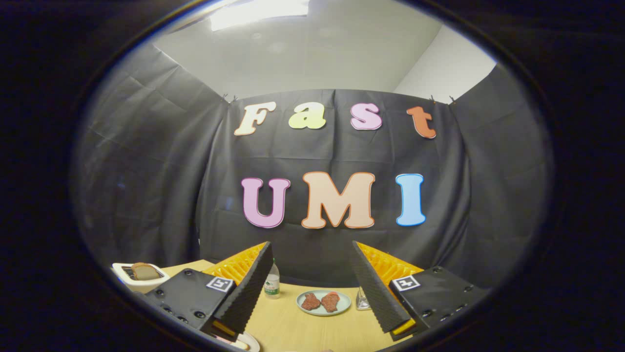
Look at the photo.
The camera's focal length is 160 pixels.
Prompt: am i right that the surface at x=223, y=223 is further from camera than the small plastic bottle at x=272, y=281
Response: Yes

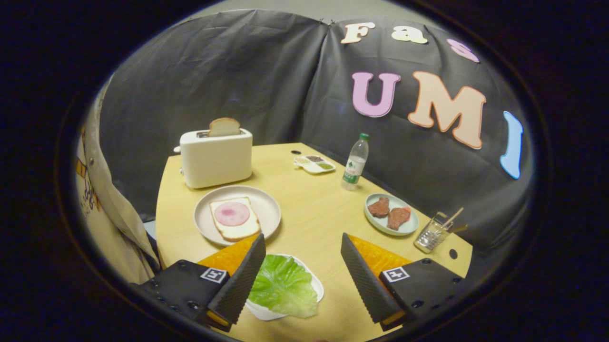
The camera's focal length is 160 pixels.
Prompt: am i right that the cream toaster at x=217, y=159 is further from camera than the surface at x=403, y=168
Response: No

